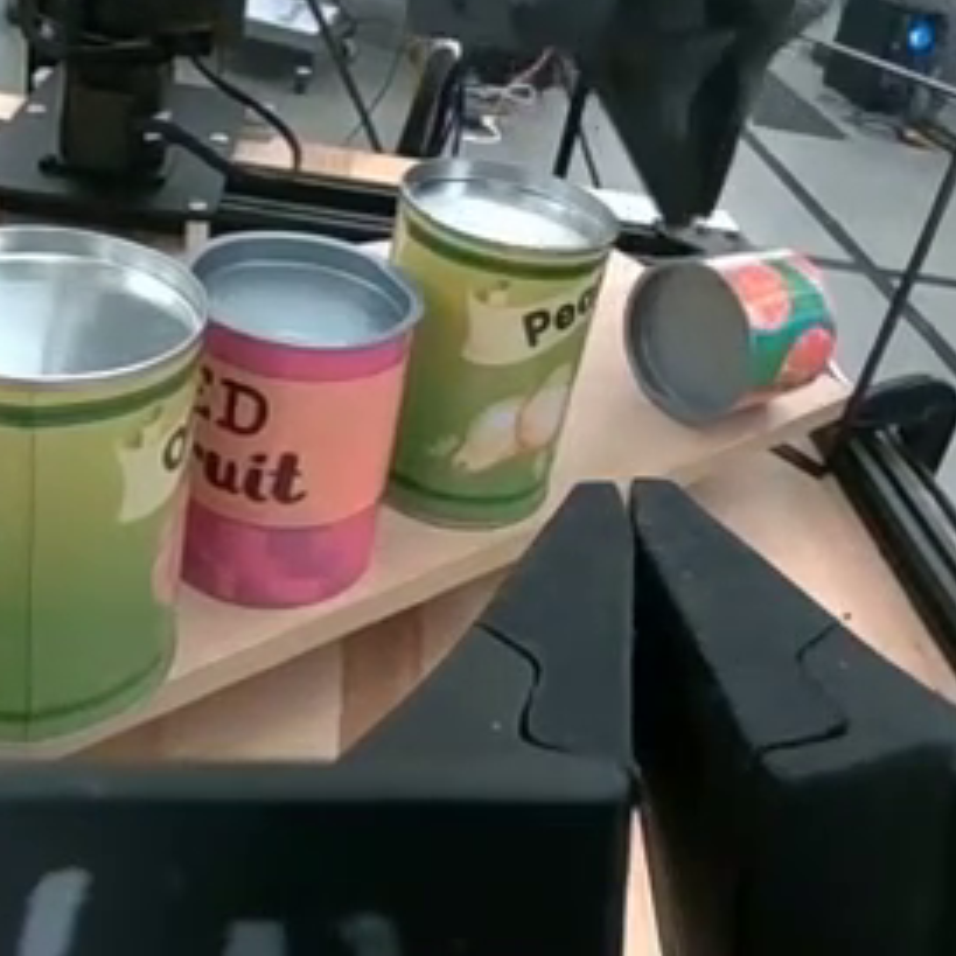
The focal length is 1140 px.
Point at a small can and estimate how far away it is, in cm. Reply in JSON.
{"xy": [506, 236], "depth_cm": 33.2}
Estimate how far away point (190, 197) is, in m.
0.60
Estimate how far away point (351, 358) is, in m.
0.28
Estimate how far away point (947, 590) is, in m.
0.44
